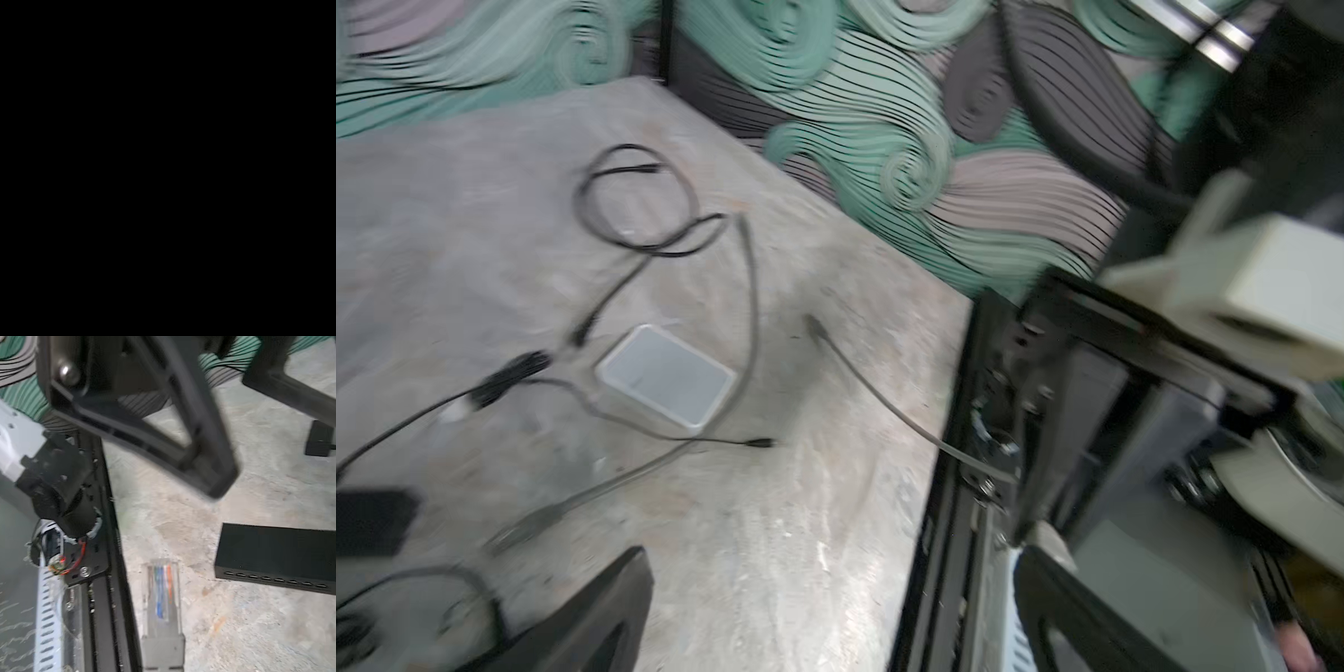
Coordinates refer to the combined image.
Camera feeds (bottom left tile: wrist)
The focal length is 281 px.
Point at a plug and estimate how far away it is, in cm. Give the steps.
Position in the image: (162, 593)
Edges: (140, 641), (184, 641)
Apparent span = 184 − 140 = 44 px
Physical span ≈ 1.3 cm
Distance from the camera = focal length × physical span ÷ apparent span = 281 × 1.3 ÷ 44 = 8.3 cm
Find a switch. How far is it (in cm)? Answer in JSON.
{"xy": [277, 550], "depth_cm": 33.7}
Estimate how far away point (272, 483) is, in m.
0.43
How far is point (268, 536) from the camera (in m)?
0.35
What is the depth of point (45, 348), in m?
0.10
